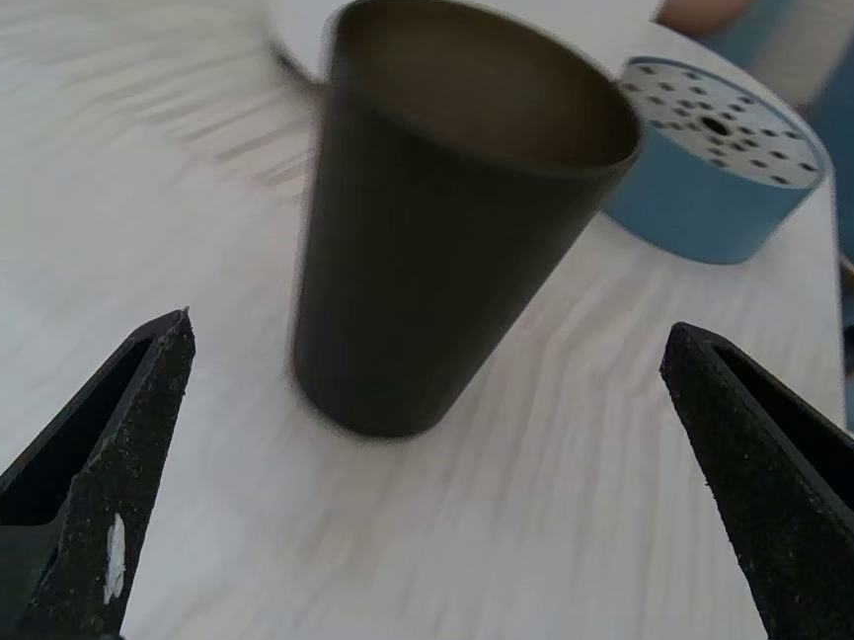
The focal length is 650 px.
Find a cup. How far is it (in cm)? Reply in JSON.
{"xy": [444, 208], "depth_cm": 15.0}
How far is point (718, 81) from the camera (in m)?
0.385
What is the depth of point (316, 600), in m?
0.181
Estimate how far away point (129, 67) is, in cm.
33.9
